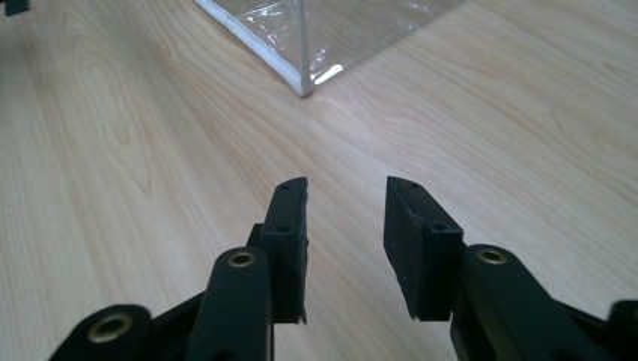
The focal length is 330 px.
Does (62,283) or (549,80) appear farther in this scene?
(549,80)

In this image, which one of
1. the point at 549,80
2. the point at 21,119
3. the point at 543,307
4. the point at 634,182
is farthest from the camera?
the point at 21,119

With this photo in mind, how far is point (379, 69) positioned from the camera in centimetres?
23.3

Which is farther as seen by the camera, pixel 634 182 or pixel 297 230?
pixel 634 182

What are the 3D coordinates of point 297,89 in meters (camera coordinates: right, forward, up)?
(-0.014, 0.227, 0.064)

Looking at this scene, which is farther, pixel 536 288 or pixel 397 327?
pixel 397 327

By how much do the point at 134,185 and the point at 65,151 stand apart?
67mm

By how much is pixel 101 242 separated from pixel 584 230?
0.26 metres

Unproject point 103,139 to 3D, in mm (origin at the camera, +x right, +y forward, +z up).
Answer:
(-149, 226, 29)

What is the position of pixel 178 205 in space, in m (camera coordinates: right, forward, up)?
(-0.082, 0.192, -0.014)

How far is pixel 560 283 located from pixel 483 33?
0.604 feet

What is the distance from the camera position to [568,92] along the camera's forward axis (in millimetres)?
208

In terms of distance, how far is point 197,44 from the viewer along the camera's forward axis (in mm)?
269

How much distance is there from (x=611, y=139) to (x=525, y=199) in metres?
0.07

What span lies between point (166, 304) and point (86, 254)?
0.197 ft

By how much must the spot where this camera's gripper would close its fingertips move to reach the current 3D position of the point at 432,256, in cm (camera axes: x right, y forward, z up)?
(1.7, -3.7, -0.9)

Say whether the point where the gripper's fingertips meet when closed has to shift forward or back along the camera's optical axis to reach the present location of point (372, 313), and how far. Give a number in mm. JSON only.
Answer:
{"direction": "forward", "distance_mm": 40}

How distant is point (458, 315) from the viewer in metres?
0.07

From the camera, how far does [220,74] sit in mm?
247

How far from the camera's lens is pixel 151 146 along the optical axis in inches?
8.57

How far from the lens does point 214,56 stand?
0.26m

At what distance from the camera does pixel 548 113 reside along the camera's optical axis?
201 millimetres

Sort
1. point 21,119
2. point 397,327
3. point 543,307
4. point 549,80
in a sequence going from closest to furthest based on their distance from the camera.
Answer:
point 543,307, point 397,327, point 549,80, point 21,119

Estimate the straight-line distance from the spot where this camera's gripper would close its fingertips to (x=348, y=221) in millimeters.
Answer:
66

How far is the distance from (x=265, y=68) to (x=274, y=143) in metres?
0.07

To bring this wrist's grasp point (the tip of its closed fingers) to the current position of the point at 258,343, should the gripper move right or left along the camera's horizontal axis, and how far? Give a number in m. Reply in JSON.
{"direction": "left", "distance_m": 0.018}

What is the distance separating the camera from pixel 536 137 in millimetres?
193
